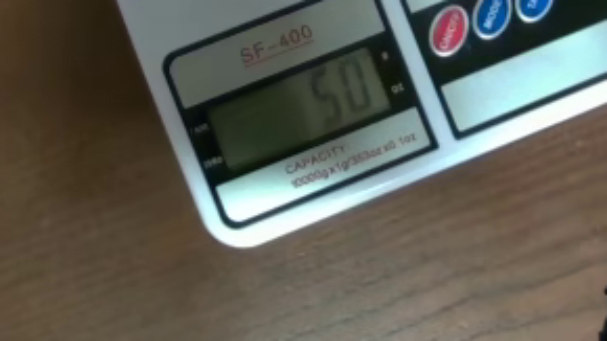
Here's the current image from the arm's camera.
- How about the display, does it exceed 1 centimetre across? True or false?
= True
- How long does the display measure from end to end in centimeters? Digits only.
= 5.1
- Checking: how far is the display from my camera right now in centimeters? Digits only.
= 20.4
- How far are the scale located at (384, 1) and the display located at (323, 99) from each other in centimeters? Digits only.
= 3.5
